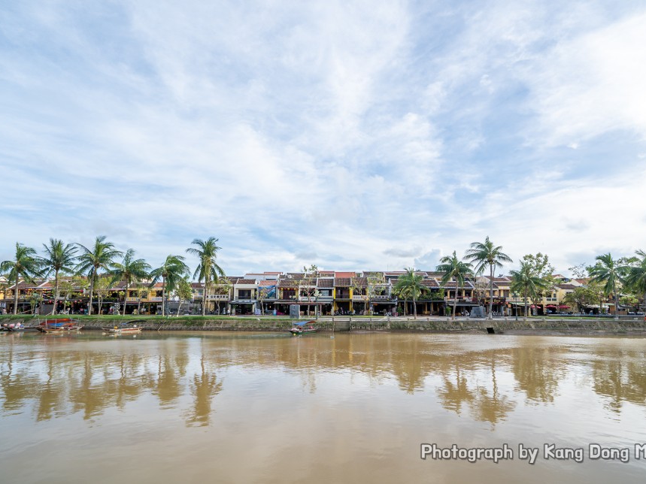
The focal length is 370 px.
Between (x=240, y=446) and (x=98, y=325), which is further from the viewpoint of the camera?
(x=98, y=325)

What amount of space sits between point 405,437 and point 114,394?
431 inches

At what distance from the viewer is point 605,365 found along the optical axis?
20.0 metres

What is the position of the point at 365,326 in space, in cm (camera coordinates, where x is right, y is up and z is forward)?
(508, -1021, 4467)

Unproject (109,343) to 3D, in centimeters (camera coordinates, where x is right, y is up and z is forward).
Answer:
(-1871, -894, 3336)

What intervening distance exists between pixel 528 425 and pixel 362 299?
54068 millimetres

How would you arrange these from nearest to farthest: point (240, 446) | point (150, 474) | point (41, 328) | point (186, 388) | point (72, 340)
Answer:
point (150, 474)
point (240, 446)
point (186, 388)
point (72, 340)
point (41, 328)

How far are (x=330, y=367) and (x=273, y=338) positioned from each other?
18525 millimetres

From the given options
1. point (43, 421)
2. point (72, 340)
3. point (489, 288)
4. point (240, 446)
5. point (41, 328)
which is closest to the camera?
point (240, 446)

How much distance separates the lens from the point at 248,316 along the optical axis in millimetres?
56030

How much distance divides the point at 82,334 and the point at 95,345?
14132 mm

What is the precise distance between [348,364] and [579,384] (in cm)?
1100

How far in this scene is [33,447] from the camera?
9245mm

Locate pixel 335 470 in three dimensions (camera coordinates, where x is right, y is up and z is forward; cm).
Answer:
(26, -478, 781)

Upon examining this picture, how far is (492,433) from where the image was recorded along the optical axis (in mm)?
9813

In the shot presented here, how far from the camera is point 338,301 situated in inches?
2561

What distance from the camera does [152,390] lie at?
14.9 m

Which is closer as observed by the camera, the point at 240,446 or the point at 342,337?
the point at 240,446

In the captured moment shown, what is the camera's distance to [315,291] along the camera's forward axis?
6376cm

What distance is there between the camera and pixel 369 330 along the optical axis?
43906mm

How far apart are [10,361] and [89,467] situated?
1992 centimetres

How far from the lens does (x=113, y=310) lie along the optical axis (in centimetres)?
6399

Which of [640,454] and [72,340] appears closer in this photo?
[640,454]
